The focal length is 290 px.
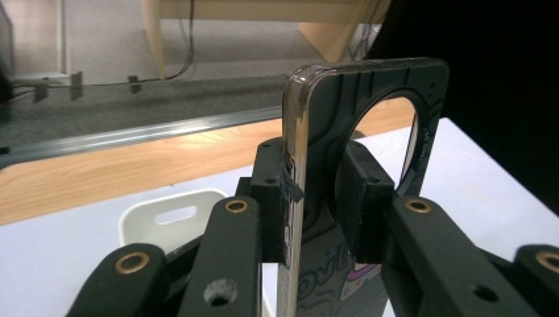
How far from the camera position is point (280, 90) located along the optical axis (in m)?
1.712

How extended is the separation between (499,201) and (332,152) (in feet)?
1.862

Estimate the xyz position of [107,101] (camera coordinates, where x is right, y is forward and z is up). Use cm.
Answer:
(-82.9, 137.1, 27.8)

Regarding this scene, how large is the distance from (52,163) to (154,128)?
940mm

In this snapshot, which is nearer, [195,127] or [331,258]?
[331,258]

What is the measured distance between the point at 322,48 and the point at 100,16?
1498 mm

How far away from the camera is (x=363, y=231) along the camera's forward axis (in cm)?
7.8

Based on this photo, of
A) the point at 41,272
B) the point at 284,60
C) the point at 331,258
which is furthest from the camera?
the point at 284,60

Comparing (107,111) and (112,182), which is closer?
(112,182)

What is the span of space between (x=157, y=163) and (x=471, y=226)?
49.8 cm

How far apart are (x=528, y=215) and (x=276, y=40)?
193.8 cm

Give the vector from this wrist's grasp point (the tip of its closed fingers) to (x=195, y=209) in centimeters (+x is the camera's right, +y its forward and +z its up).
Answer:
(-9.9, 19.2, -5.2)

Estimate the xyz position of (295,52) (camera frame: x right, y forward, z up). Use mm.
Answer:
(119, 2061, 767)

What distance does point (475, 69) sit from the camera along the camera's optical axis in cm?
118.0

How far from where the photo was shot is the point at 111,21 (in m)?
1.812

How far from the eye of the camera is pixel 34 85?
134.0 cm

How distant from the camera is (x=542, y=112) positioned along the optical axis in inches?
37.88

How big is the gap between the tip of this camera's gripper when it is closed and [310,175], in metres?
0.027

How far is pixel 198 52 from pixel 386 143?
1574mm

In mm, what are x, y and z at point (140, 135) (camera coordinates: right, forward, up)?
(-604, 1239, 101)

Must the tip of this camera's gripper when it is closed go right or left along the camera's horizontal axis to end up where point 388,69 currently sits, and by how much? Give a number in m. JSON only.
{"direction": "right", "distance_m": 0.022}

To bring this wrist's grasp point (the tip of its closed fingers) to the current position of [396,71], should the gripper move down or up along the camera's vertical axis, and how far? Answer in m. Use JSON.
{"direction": "up", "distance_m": 0.028}

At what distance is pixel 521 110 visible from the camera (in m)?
1.022

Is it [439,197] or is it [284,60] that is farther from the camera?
[284,60]

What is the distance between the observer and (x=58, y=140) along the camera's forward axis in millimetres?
1165

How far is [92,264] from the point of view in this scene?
1.010 ft

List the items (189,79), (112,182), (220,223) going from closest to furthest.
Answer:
(220,223) → (112,182) → (189,79)
